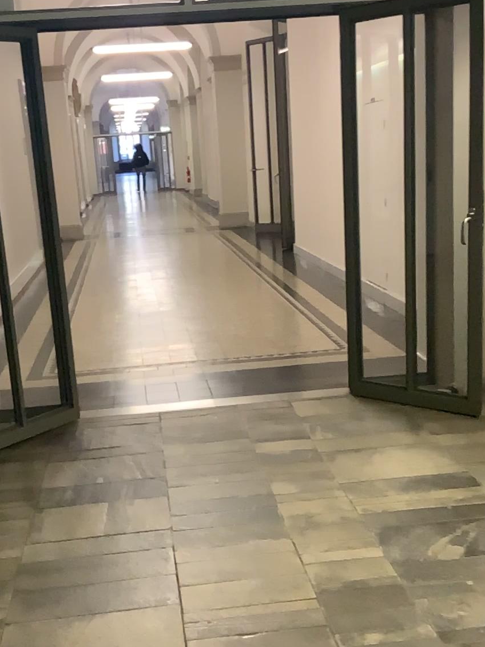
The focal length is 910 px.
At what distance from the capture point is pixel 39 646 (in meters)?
2.77

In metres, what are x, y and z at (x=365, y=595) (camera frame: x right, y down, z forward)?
(0.40, 0.90, 2.98)

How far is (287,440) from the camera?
456 centimetres

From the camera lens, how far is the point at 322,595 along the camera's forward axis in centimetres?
300

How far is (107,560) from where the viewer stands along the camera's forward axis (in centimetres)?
333

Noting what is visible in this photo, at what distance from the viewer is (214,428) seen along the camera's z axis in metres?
4.79

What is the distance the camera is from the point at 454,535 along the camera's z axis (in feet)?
11.2

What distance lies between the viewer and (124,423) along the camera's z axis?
16.2 feet

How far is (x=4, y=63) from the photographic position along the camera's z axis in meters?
4.63

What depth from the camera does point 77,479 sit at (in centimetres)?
418
